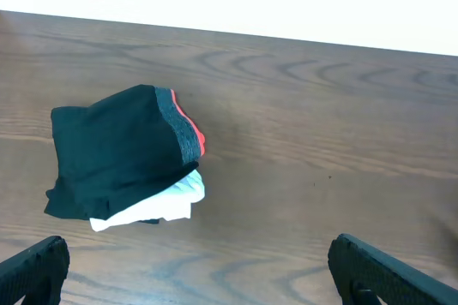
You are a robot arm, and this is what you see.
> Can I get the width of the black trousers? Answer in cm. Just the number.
22.7
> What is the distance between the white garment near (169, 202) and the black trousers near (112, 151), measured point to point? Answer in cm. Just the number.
12.8
